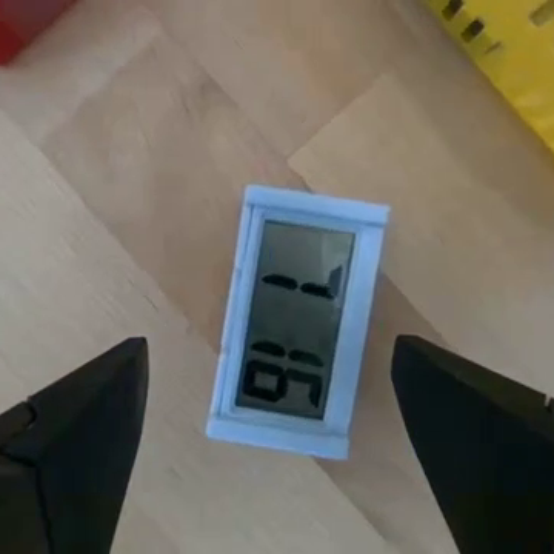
The approach-axis offset between the TCP and the pale blue clock is 1.4 cm.
To aim the arm at the pale blue clock, jog it 0.6 cm right and 0.2 cm up.
